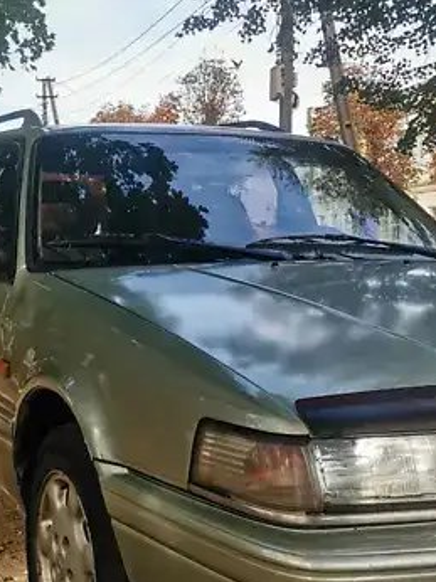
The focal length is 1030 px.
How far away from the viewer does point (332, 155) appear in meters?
4.30

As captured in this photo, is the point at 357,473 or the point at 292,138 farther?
the point at 292,138

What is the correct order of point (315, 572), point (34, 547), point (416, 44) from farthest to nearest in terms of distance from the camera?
point (416, 44) > point (34, 547) > point (315, 572)

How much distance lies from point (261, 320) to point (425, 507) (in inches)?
26.2

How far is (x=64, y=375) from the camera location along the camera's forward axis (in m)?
2.87

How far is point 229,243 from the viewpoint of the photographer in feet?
11.4

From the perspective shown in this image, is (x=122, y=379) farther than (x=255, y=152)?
No

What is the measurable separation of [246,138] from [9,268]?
1164mm

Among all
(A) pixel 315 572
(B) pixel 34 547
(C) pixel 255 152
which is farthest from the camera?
(C) pixel 255 152

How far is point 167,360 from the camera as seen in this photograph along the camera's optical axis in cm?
248

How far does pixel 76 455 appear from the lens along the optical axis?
9.21 feet

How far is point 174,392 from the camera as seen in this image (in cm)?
241

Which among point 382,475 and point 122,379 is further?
point 122,379

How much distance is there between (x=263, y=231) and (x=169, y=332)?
112 centimetres

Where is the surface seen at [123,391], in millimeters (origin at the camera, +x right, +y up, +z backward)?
(-239, -254, -2591)

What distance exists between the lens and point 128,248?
344 centimetres

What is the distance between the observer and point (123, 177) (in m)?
3.70

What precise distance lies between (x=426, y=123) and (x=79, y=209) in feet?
44.2

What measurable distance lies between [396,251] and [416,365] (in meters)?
1.45

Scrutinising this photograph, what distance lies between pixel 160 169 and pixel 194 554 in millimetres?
1797

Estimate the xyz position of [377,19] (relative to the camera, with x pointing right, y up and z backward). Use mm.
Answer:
(2392, 4065, -15766)

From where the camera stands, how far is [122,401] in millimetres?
2590

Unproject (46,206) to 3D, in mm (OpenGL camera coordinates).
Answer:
(-605, 298, -3627)
